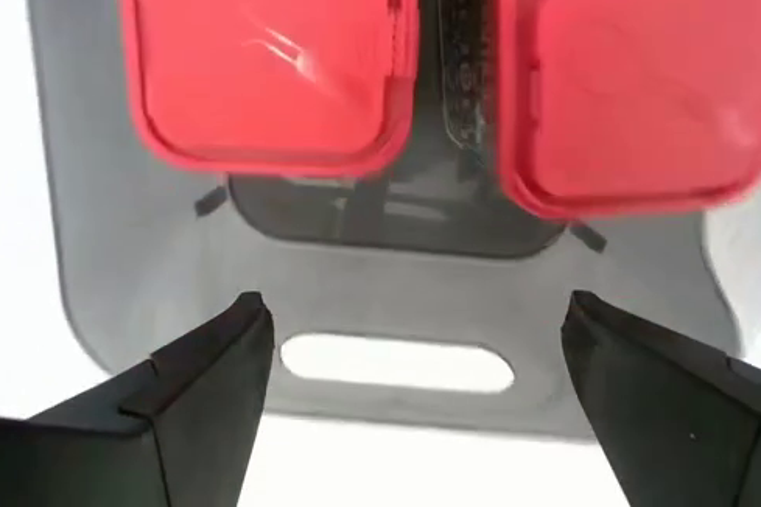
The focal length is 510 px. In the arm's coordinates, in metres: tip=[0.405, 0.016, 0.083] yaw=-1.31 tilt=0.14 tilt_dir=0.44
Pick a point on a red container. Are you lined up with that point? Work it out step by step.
Red container: pixel (270, 30)
Spot straight below the gripper: (405, 245)
Error right in the image ~ -0.024 m
Error up in the image ~ 0.055 m
Image right, in the arm's axes = (cos(yaw), sin(yaw)) = (cos(-1.31), sin(-1.31)) = (0.258, -0.966)
Image up, in the arm's axes = (-sin(yaw), cos(yaw)) = (0.966, 0.258)
Move = error right * image right + error up * image up = -0.024 * (0.258, -0.966) + 0.055 * (0.966, 0.258) = (0.047, 0.037) m
Target = tip + move = (0.405, 0.016) + (0.047, 0.037) = (0.452, 0.053) m
Distance to move = sqrt(0.047**2 + 0.037**2) = 0.060 m
Lined up (within 0.02 m)? 0.060 >= 0.02, so no
